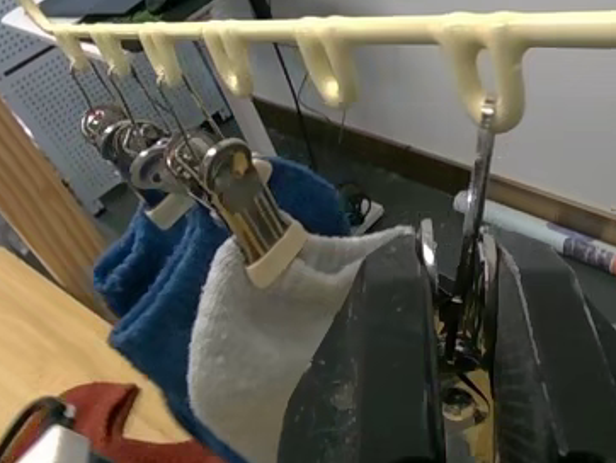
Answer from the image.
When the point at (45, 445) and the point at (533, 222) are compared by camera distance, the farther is the point at (533, 222).
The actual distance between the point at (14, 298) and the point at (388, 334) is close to 0.548 m.
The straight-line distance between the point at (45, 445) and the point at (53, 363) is 0.265 m.
